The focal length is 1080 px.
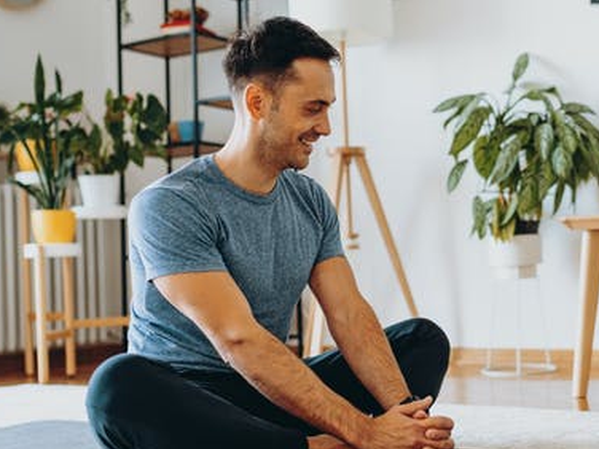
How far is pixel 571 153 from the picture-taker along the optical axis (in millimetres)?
3607

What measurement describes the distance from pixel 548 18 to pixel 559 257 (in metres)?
0.90

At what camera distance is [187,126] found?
185 inches

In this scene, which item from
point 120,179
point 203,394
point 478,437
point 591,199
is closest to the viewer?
point 203,394

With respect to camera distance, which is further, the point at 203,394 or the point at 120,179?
the point at 120,179

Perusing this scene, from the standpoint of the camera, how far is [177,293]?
176 cm

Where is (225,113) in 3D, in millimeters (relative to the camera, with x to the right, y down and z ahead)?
(-362, -544, 5347)

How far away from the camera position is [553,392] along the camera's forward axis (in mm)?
3171

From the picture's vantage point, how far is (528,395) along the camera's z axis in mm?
3114

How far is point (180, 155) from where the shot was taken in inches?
190

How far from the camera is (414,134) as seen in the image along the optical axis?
4.37 m

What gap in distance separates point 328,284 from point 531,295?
2210 millimetres

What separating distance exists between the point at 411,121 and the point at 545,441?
235 centimetres

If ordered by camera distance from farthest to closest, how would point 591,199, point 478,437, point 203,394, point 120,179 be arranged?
point 120,179, point 591,199, point 478,437, point 203,394

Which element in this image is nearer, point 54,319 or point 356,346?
point 356,346

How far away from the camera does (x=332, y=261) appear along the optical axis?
2.05 metres

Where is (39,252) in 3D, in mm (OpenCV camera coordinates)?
(-982, 106, 4165)

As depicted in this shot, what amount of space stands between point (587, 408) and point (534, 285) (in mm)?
1330

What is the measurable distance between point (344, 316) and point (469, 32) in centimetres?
250

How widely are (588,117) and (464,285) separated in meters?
0.84

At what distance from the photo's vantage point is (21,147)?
4.34 metres

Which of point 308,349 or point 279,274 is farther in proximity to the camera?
point 308,349

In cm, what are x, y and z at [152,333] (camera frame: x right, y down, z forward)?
(-26, 19, 194)
